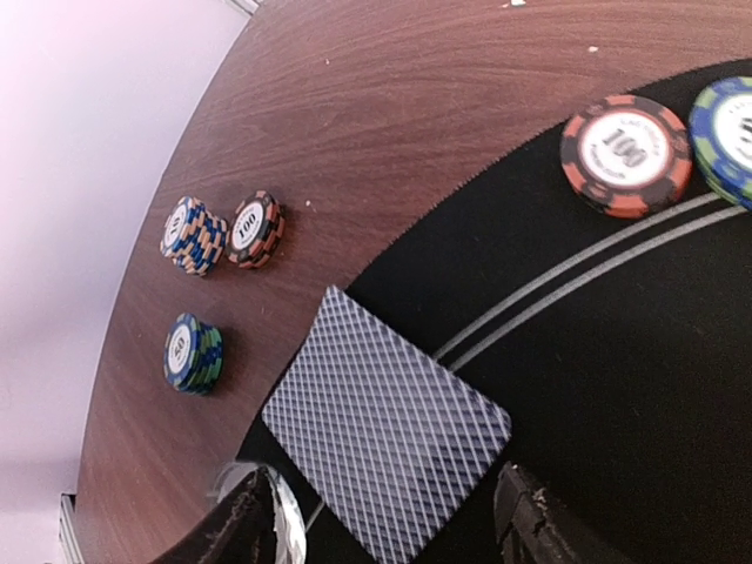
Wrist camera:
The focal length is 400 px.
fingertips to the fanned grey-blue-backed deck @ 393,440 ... 0.026 m.
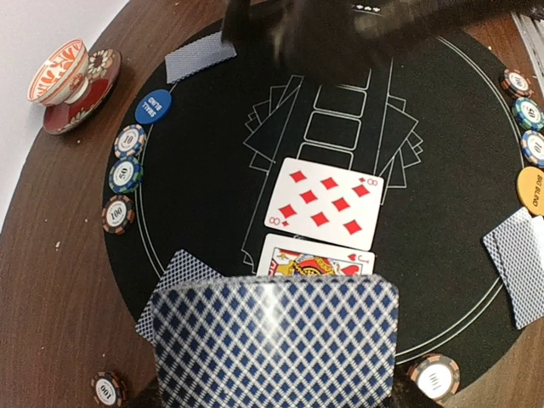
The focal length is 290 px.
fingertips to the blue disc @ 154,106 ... 0.295 m.
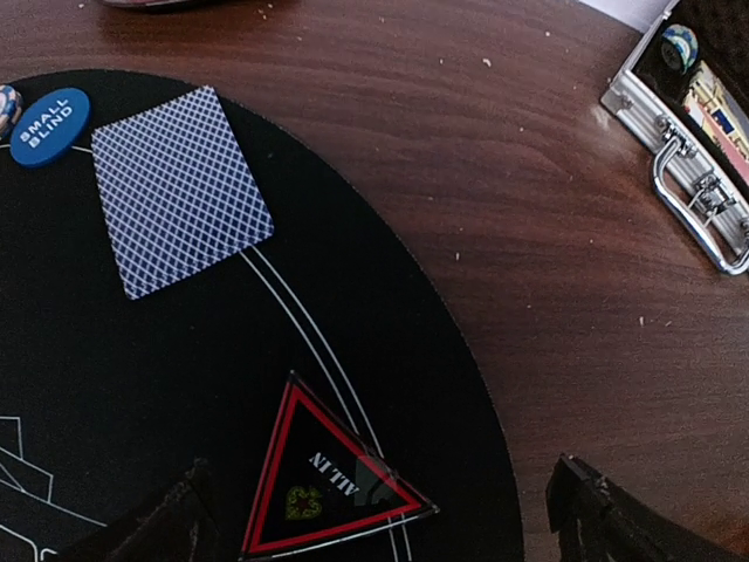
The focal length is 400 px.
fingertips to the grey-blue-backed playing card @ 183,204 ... 0.125 m.
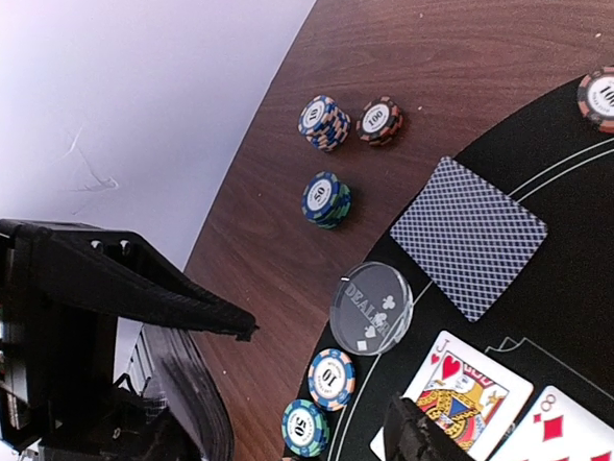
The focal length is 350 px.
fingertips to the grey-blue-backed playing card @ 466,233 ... 0.145 m.
